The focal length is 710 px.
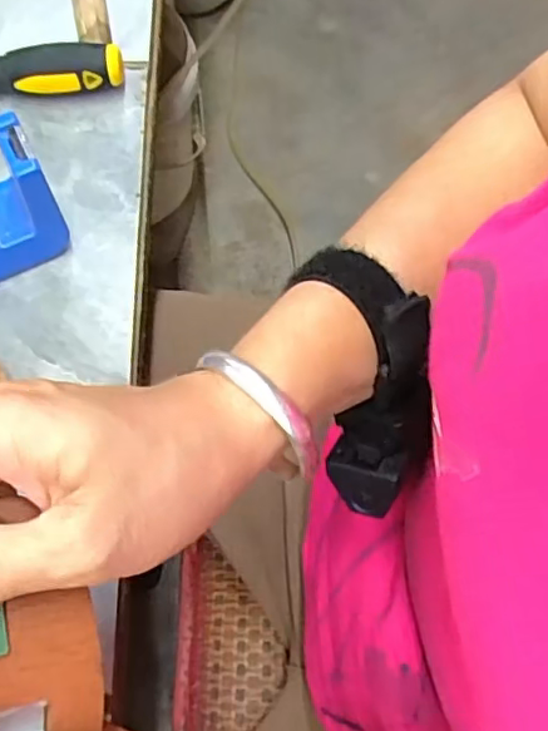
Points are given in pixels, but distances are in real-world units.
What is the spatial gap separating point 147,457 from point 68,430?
0.084ft

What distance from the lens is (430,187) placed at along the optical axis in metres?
0.301

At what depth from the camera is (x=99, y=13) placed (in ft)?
1.559

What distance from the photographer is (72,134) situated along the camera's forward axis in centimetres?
45.6

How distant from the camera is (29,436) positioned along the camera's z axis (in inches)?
8.22

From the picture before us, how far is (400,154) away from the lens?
4.321 feet

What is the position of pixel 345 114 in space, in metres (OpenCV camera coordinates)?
(0.133, -0.474, 1.350)

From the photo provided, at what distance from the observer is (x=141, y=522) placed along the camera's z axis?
21.5cm

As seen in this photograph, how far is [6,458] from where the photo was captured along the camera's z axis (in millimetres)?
209

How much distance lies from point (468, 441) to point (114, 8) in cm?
43.0

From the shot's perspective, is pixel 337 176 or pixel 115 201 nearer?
pixel 115 201

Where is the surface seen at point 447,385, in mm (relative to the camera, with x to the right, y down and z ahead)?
(51, 6, 216)

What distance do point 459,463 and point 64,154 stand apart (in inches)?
13.72

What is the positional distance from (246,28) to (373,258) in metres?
1.304

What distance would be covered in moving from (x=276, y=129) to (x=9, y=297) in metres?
1.031

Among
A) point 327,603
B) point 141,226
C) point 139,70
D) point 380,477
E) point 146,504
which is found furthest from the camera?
point 139,70

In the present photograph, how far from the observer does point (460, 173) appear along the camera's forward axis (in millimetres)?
301

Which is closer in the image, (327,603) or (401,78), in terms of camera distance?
(327,603)

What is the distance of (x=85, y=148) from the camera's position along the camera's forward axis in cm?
45.1

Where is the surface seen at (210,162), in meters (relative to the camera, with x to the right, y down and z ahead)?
(-0.115, -0.363, 1.259)

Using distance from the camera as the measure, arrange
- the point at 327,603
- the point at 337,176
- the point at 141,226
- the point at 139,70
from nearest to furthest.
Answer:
the point at 327,603 → the point at 141,226 → the point at 139,70 → the point at 337,176

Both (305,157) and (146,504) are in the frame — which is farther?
(305,157)

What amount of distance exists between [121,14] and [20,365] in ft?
0.880
